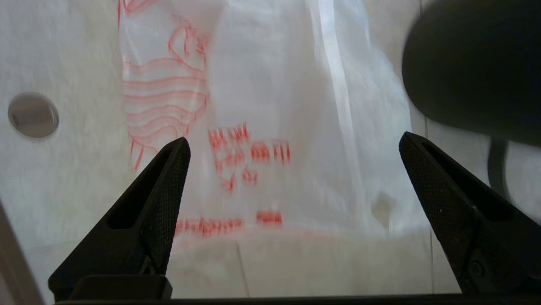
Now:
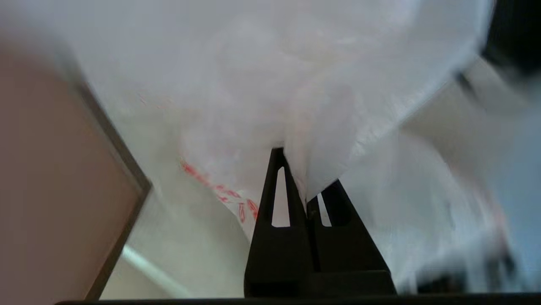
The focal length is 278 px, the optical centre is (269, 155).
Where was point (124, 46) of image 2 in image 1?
[66, 149]
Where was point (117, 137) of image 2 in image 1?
[26, 276]
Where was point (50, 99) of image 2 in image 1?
out of view
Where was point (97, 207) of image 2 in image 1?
out of view
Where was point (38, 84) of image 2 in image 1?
out of view
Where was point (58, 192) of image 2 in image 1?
out of view
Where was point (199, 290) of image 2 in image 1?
out of view
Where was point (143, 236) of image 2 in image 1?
out of view
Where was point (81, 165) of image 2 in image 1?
out of view
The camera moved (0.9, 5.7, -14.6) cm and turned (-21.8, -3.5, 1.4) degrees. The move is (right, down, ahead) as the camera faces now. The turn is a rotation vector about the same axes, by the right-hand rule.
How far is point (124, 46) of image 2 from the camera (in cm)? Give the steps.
In image 1: (66, 149)
Lens distortion: small
With the camera's turn undone = (66, 149) rotated by (21.8, 3.5, -1.4) degrees = (75, 45)
Shift in x = 75 - 124 = -49 px
Pixels from centre = 75 - 269 = -194 px
Depth = (focal length * move right - pixels from centre * move ahead) / shift = (278 * 0.9 - (-194) * (-14.6)) / (-49) = (250.2 - 2832.4) / (-49) = -2582.2 / (-49) = 52.7 cm
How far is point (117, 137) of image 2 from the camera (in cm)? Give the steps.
In image 1: (26, 276)
Lens distortion: small
With the camera's turn undone = (26, 276) rotated by (21.8, 3.5, -1.4) degrees = (74, 165)
Shift in x = 74 - 117 = -43 px
Pixels from centre = 74 - 269 = -195 px
Depth = (focal length * move right - pixels from centre * move ahead) / shift = (278 * 0.9 - (-195) * (-14.6)) / (-43) = (250.2 - 2847) / (-43) = -2596.8 / (-43) = 60.4 cm
